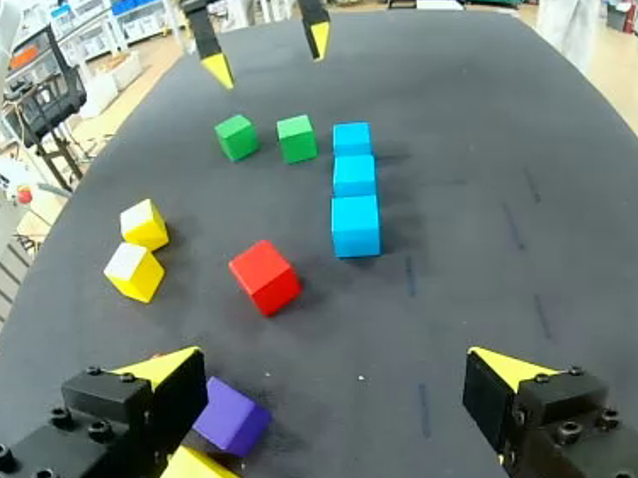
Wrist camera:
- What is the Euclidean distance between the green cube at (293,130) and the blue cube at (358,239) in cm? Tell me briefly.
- 13.4 centimeters
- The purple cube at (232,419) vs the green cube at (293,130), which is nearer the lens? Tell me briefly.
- The purple cube.
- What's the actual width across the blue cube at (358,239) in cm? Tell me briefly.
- Looks like 2.9 centimeters.
